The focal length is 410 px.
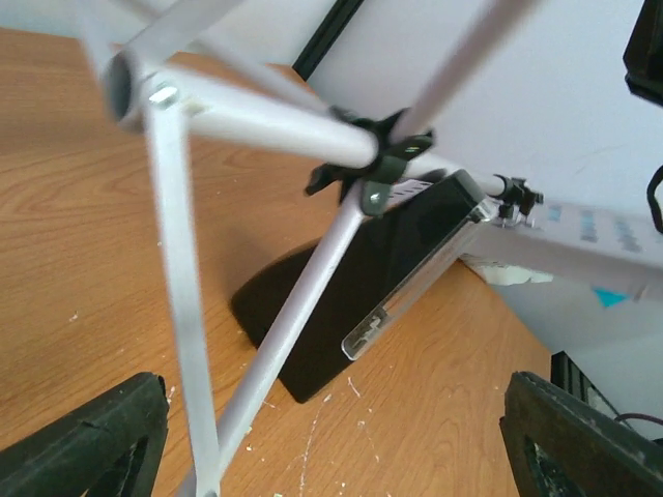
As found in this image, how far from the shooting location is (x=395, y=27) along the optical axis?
27.79 inches

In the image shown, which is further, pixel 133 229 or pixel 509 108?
pixel 509 108

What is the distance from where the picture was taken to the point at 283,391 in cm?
31.8

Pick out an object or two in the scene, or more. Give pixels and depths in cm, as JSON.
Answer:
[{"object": "stand", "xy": [259, 122], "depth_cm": 13.8}]

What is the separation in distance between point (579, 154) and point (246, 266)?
0.56 m

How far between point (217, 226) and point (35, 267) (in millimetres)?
155

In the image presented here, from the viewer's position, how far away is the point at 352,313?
0.927ft

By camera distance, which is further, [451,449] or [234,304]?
[451,449]

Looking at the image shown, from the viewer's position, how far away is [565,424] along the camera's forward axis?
0.225ft

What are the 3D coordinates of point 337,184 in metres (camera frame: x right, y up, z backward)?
(0.013, 0.093, -0.584)

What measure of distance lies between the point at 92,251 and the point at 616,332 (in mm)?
775

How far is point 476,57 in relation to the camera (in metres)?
0.14

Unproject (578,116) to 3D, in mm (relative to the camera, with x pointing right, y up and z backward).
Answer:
(384, 205, -616)

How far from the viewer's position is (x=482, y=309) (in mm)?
632

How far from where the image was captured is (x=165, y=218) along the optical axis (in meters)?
0.11

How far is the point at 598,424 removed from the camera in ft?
0.21

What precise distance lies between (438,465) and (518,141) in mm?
523

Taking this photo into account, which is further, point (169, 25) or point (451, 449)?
point (451, 449)
